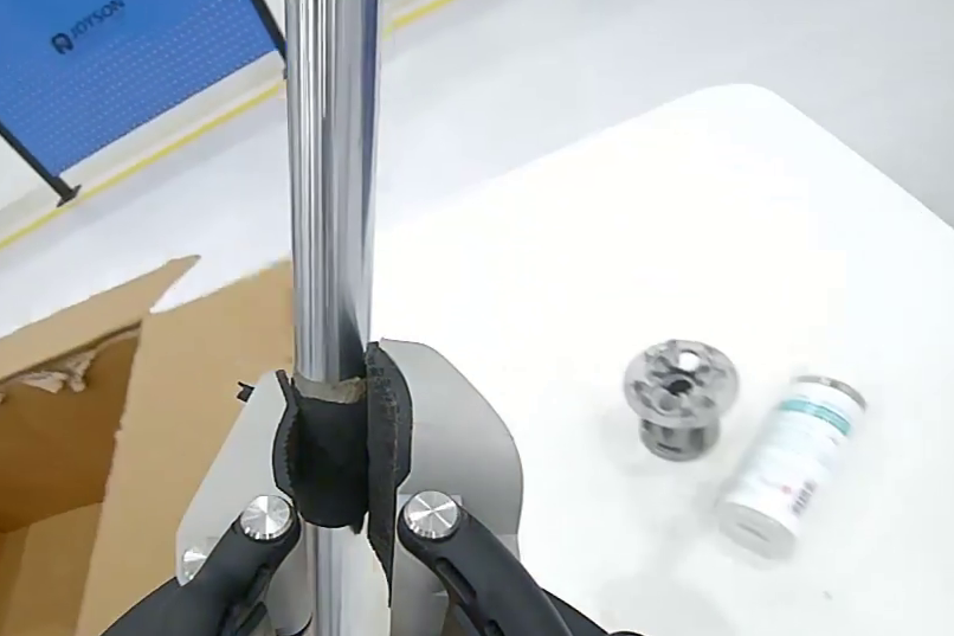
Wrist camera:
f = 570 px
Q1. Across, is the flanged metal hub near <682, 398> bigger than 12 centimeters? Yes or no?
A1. No.

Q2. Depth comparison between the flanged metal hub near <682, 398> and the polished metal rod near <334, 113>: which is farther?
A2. The flanged metal hub.

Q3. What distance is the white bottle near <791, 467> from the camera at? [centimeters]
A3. 27.1 centimeters.

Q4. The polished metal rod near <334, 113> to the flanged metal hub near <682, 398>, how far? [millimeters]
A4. 262 millimeters.

